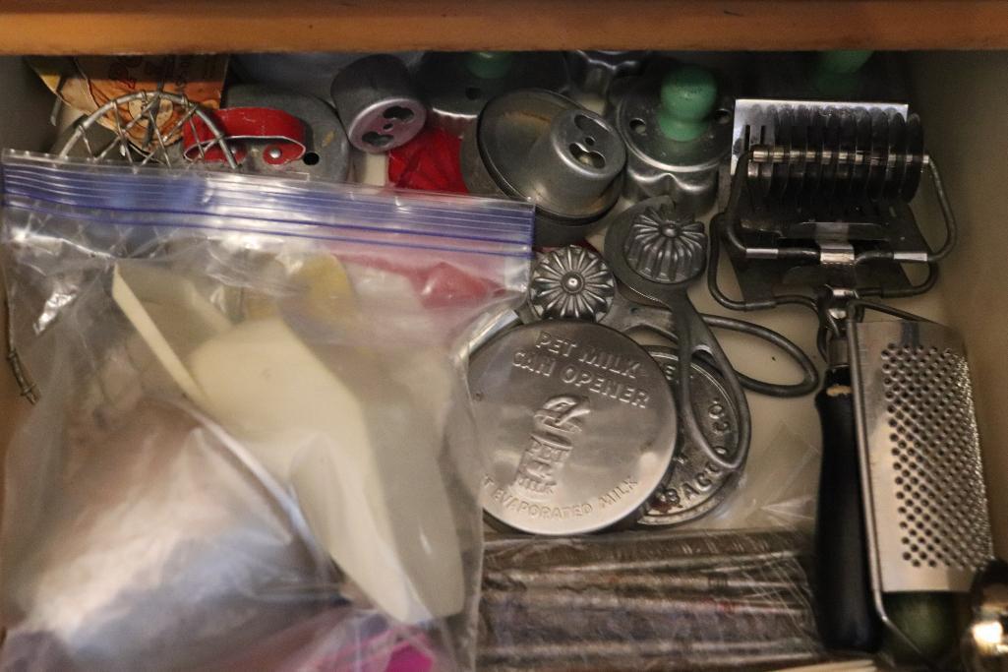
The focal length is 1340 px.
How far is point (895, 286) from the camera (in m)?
0.511
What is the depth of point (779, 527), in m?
0.483
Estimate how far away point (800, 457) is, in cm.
49.6
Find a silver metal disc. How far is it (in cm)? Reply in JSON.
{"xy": [569, 427], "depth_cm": 48.8}
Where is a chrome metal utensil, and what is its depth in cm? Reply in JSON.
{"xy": [829, 270], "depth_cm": 49.9}
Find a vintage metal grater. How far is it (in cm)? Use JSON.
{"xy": [918, 459], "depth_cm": 45.5}
